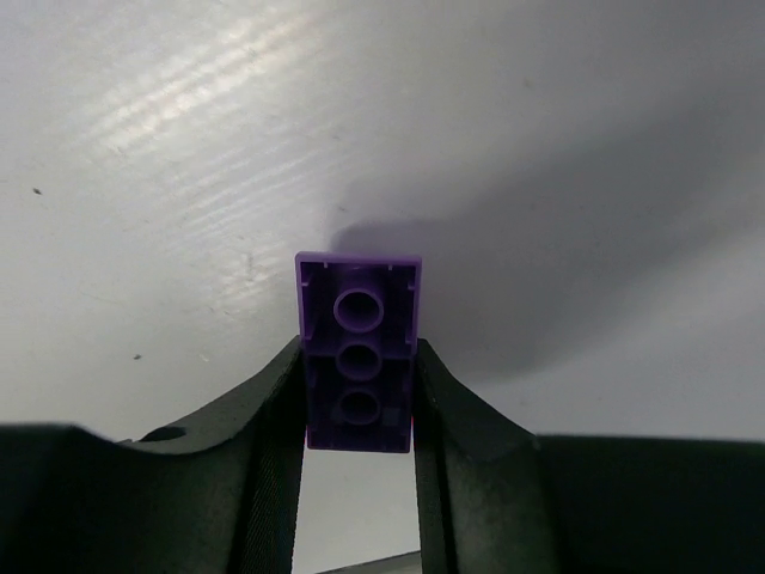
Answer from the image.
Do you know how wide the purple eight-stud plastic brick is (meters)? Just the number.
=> 0.030
